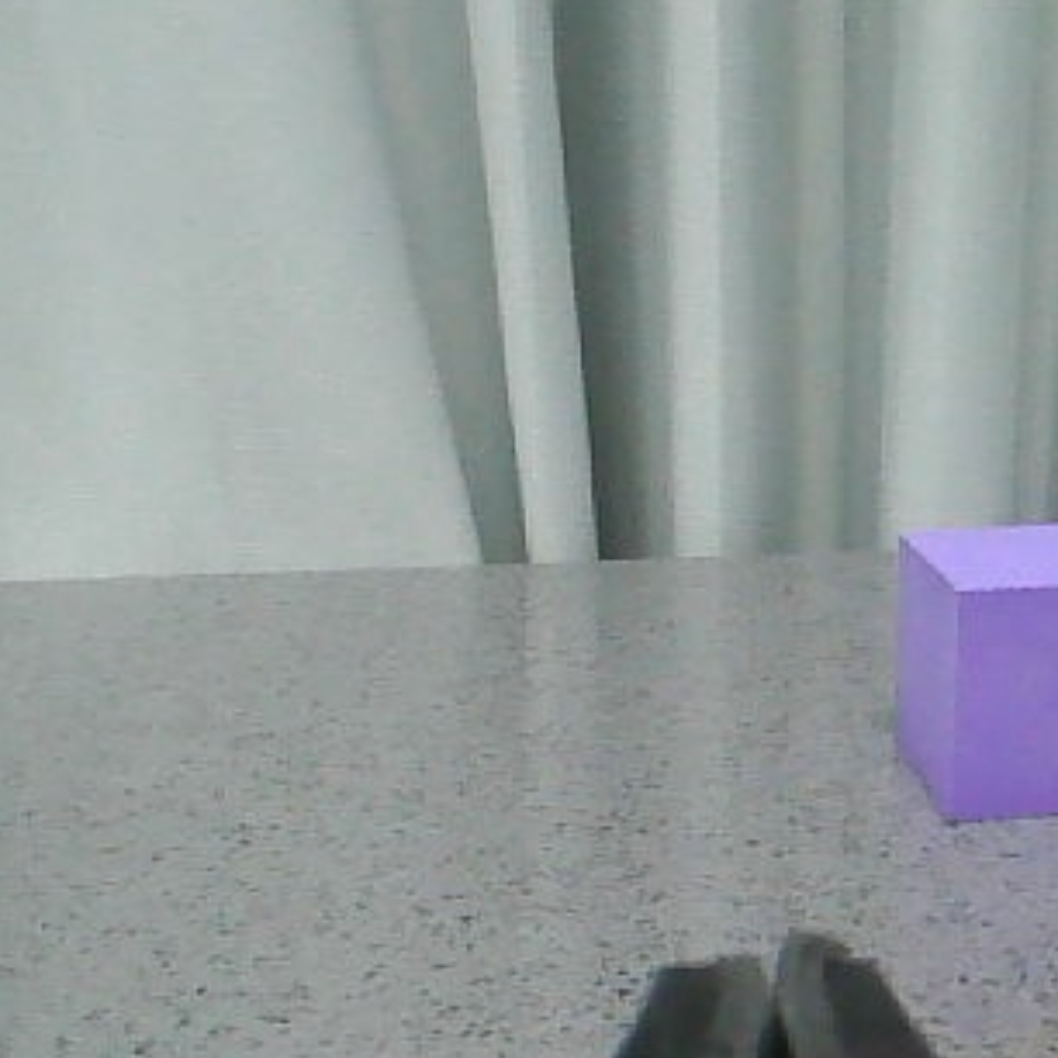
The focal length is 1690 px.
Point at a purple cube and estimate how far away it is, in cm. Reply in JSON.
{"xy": [1049, 637], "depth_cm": 40.1}
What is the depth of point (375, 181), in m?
0.610
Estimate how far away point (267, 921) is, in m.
0.368
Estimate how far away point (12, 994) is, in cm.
33.9
